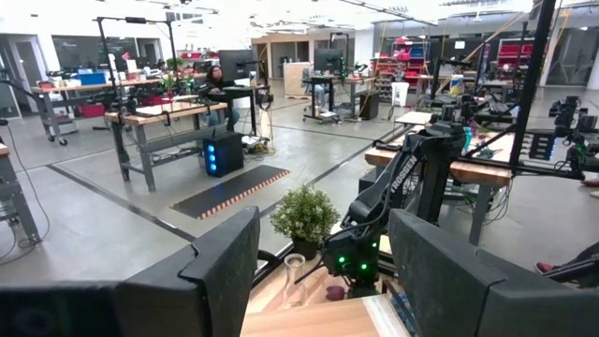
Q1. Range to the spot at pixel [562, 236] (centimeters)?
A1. around 246.1 centimeters

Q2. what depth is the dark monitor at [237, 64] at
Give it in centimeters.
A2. around 444.7 centimeters

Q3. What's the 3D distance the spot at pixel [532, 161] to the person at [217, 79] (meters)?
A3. around 3.877 meters

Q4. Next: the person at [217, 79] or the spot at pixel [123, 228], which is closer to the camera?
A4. the spot at pixel [123, 228]

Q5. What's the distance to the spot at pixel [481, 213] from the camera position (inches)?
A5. around 63.2 inches

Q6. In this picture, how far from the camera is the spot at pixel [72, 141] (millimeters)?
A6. around 5430 millimeters

